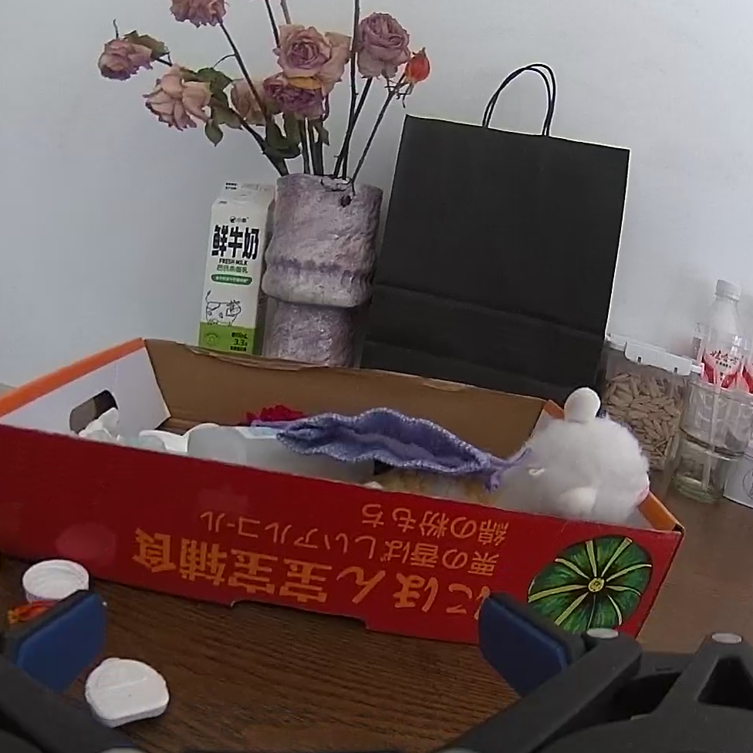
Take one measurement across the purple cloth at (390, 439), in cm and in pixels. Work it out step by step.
True size: about 9.8 cm
Edge pixels: (287, 420), (517, 464)
Size in the image = sqrt((517 - 287)^2 + (464 - 420)^2) = 234 px
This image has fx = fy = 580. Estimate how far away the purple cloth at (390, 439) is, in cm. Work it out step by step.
Distance = focal length * true size / size in the image = 580 * 9.8 / 234 = 24.3 cm
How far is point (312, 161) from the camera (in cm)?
57.2
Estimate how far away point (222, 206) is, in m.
0.66
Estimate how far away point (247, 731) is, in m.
0.18
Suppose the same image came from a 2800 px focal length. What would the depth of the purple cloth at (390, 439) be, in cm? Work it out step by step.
Distance = focal length * true size / size in the image = 2800 * 9.8 / 234 = 117.3 cm
